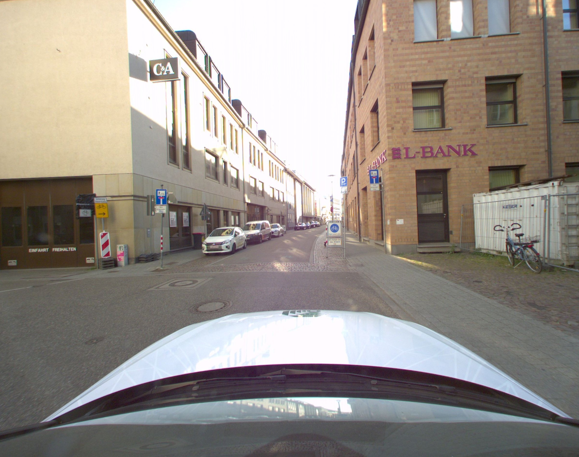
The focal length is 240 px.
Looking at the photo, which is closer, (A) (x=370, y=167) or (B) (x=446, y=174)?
(B) (x=446, y=174)

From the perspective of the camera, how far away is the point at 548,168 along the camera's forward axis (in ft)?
30.2

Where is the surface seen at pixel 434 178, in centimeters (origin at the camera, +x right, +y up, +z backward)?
(701, 237, -1102)

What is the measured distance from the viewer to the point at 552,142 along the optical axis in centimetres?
922

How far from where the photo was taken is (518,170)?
31.6ft

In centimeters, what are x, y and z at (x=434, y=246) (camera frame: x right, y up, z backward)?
(617, -76, -978)

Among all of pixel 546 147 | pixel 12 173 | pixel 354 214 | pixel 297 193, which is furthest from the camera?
pixel 297 193

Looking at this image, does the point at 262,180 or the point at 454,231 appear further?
the point at 262,180

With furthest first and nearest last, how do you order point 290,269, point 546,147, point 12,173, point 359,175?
point 359,175 > point 12,173 > point 546,147 > point 290,269

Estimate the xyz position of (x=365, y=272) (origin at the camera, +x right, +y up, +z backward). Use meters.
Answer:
(2.35, -1.34, -7.18)

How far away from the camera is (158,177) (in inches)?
483

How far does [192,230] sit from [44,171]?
7.09 meters

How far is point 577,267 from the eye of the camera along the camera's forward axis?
600cm

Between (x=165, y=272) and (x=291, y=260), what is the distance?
455 cm

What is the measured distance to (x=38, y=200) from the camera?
449 inches

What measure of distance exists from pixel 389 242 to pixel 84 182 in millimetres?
14249

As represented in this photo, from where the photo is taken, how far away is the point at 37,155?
1091 centimetres

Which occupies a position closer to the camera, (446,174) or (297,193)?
(446,174)

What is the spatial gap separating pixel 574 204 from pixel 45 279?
16448mm

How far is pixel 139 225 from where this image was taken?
11.0 metres

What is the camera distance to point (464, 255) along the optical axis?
28.5 feet

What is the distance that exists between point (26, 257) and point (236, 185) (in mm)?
15302

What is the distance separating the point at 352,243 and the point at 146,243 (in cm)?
1168
